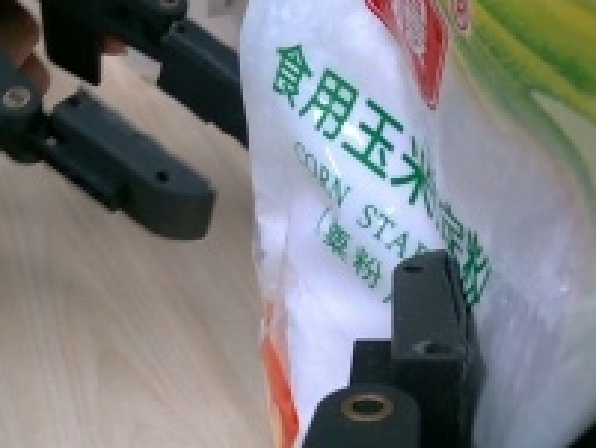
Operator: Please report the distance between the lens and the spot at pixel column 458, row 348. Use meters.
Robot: 0.075 m
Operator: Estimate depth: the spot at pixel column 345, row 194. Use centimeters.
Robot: 12.2 cm
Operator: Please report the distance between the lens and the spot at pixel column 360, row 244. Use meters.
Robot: 0.114 m
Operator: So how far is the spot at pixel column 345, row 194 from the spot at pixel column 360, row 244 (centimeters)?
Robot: 1.3 cm
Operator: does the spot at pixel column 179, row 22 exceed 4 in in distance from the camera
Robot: yes
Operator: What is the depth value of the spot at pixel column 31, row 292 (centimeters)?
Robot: 28.7 cm
